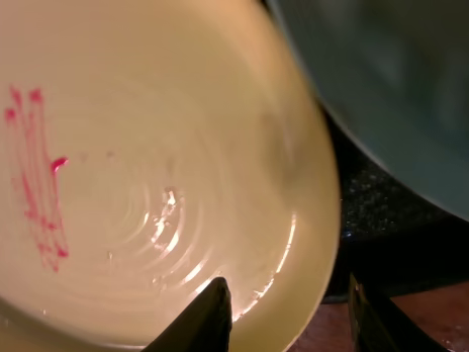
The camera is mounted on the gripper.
In this photo, is the gripper on the left or the right side of the mint plate seen at (465, 121)?
Answer:
left
From the camera's view, to reach the mint plate seen at (465, 121), which way must the yellow plate seen at (153, 192) travel horizontally?
Answer:
right
Up or down: where is the yellow plate seen at (153, 192) in the image relative to the mint plate seen at (465, 121)?
Answer:
down
Along the gripper's pointing axis, does a displacement of 1.9 cm bring the fingertips beyond the plane level with the yellow plate seen at (153, 192)? Yes or no?
Answer:
No
